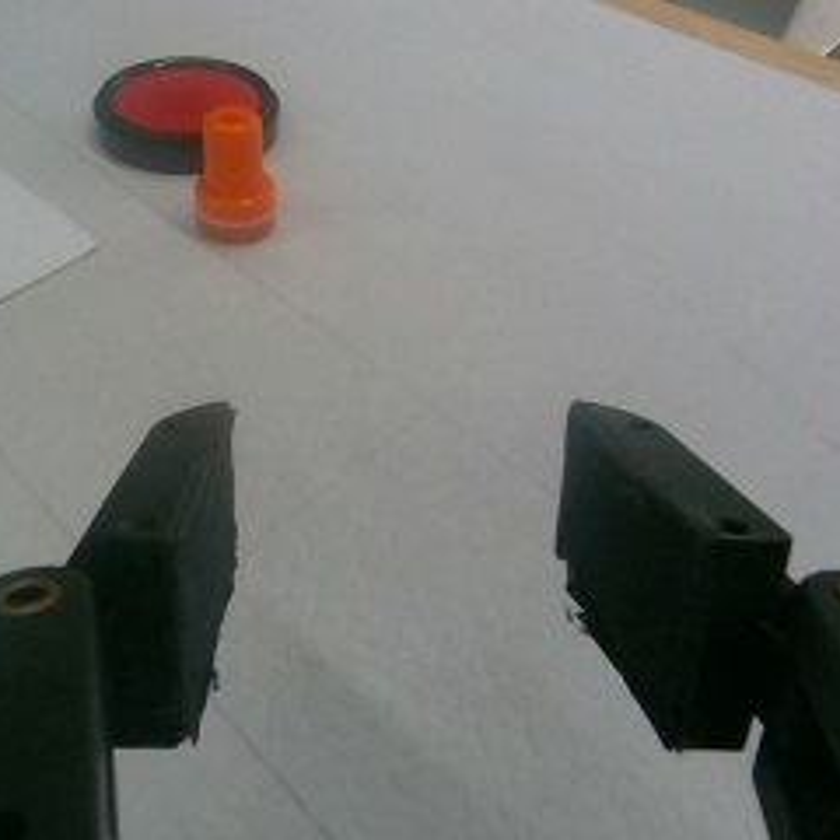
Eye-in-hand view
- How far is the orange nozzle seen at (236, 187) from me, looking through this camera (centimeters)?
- ~23.5 centimeters
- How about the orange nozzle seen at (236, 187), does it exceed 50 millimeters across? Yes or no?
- No
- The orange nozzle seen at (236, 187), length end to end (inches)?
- ~1.6 inches
